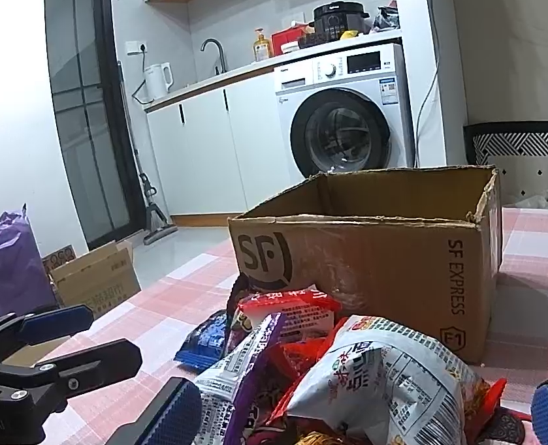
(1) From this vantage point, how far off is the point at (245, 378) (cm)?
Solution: Somewhere near 20.4 cm.
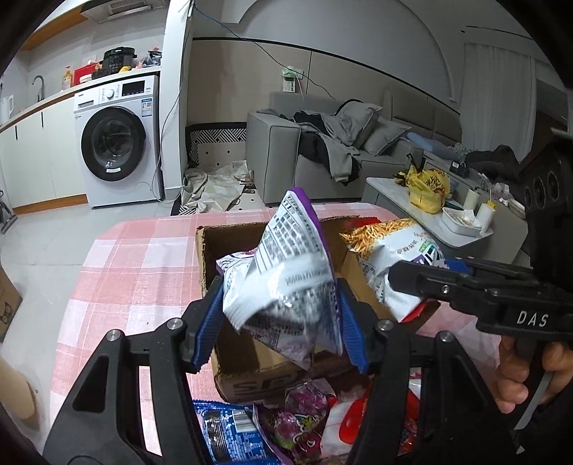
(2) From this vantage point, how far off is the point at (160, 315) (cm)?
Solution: Somewhere near 31.5 cm.
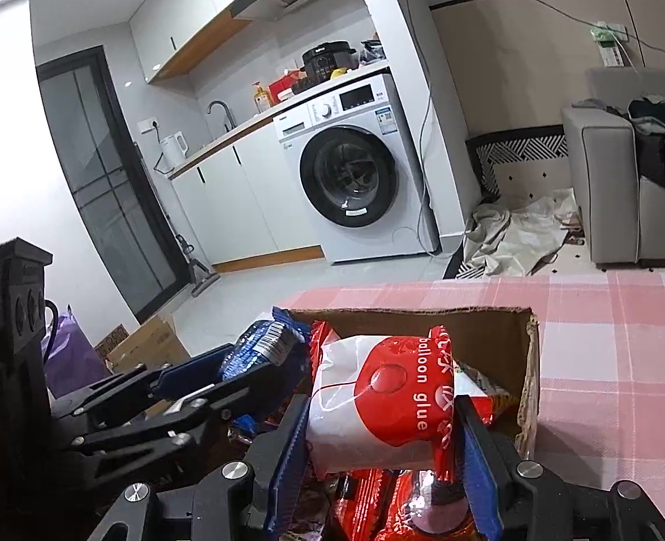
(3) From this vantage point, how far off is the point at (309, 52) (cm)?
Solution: Somewhere near 176.6 cm.
